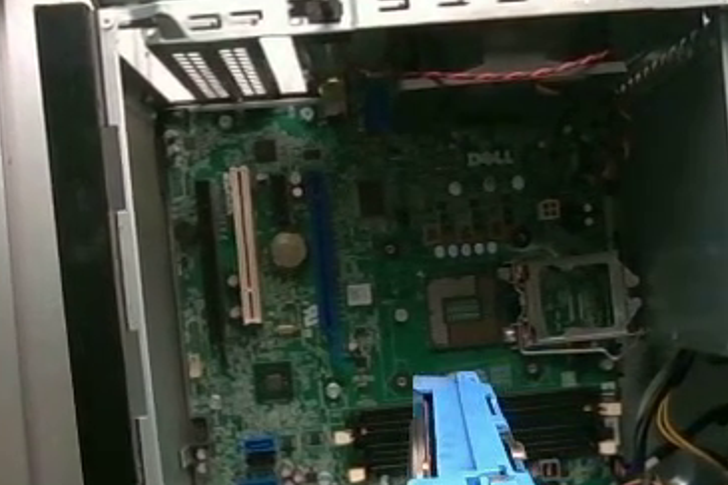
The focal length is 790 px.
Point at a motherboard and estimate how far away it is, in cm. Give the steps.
Position in the image: (362, 250)
Opposite edges: (183, 328), (630, 288)
Apparent size = sqrt((630 - 183)^2 + (328 - 288)^2) = 449 px
Real size ≈ 24.8 cm
Distance from the camera = focal length * real size / apparent size = 790 * 24.8 / 449 = 43.6 cm
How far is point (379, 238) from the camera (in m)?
0.445
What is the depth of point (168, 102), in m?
0.430
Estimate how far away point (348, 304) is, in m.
0.446
